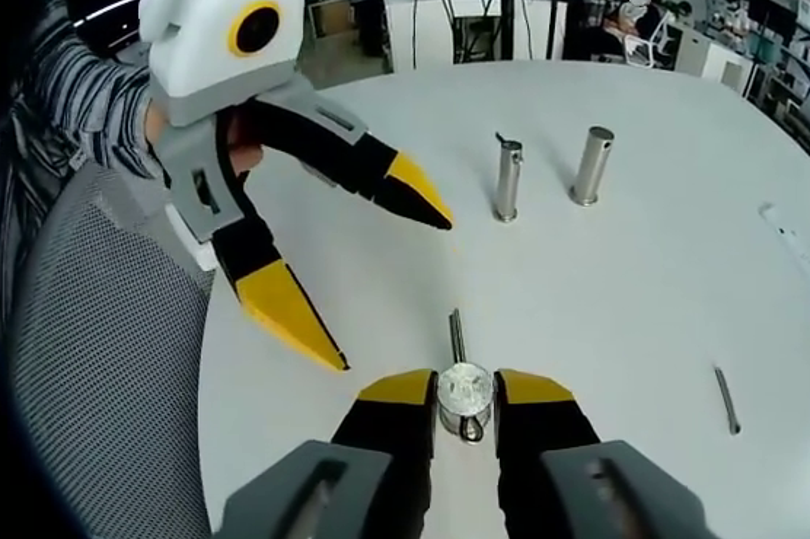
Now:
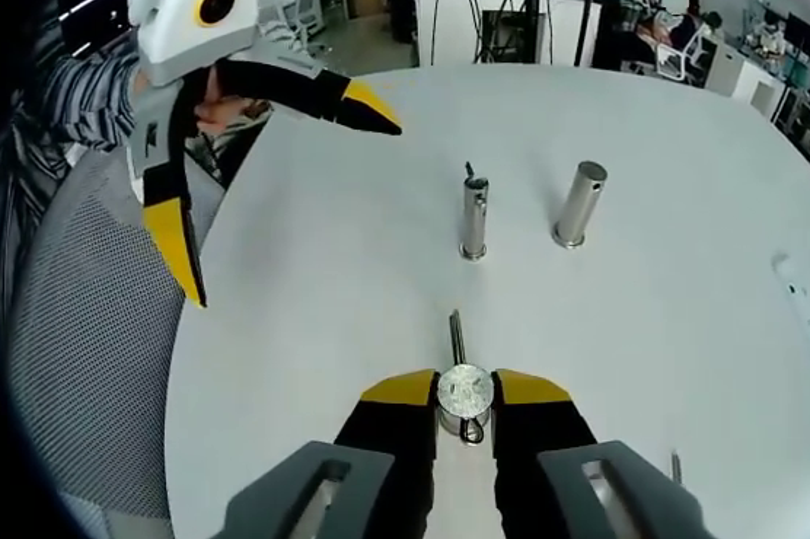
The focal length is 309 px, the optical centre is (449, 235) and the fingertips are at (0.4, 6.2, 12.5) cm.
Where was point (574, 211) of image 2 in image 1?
[588, 171]
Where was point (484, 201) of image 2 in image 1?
[520, 161]
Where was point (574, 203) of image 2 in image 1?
[587, 163]
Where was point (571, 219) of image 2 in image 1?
[585, 178]
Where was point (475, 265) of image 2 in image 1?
[505, 229]
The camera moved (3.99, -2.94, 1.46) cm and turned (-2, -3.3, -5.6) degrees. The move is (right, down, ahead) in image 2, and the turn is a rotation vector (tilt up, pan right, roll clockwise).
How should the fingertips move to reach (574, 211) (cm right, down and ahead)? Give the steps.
Match in image 1: (588, 171)
Lens distortion: too large to triangulate
Estimated depth ~ 19.0 cm
Right of the camera ~ 8.2 cm
Down from the camera ~ -1.6 cm
Offset = (right, down, depth) - fingertips = (8.2, -1.6, 19.0) - (0.4, 6.2, 12.5) = (7.8, -7.8, 6.5) cm
Would the fingertips close on that exact spot? no
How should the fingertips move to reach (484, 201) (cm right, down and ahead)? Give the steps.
Match in image 1: (520, 161)
Lens distortion: small
Without the rotation = (520, 161) rotated by (2, 3.3, 5.6) degrees = (547, 157)
Shift in x = 547 - 484 = 63 px
Pixels from centre = 547 - 449 = 98 px
Depth = (focal length * move right - pixels from centre * move ahead) / shift = (309 * 3.99 - 98 * 1.46) / 63 = (1232.91 - 143.08) / 63 = 1089.83 / 63 = 17.3 cm
Right of the camera = (x - centre x) * depth / focal length = (484 - 449) * 17.3 / 309 = 2.0 cm
Down from the camera = (y - centre y) * depth / focal length = (201 - 235) * 17.3 / 309 = -1.9 cm
Offset = (right, down, depth) - fingertips = (2.0, -1.9, 17.3) - (0.4, 6.2, 12.5) = (1.6, -8.1, 4.8) cm
Would the fingertips close on that exact spot? no
